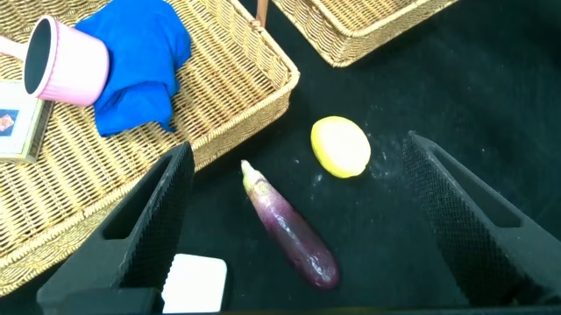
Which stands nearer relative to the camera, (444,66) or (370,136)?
(370,136)

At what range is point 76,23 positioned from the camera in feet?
1.306

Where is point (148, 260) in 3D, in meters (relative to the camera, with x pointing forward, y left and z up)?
(0.079, 0.036, -0.029)

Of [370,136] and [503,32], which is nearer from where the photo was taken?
[370,136]

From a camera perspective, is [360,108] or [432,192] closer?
[432,192]

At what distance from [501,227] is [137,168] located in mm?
341

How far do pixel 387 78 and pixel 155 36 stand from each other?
0.337m

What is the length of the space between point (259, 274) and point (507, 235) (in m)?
0.278

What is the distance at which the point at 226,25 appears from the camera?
0.409 metres

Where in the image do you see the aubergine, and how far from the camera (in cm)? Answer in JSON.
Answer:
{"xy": [294, 232], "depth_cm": 30.3}

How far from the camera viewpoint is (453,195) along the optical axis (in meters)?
0.090

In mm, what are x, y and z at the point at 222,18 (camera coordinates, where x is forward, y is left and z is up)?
(407, 76, 199)

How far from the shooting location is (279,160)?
1.212 ft

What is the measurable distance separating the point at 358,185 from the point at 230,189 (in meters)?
0.165

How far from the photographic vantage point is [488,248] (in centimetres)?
7.6

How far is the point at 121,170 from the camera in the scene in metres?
0.329

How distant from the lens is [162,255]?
0.090 meters

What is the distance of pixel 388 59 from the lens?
45.8 cm
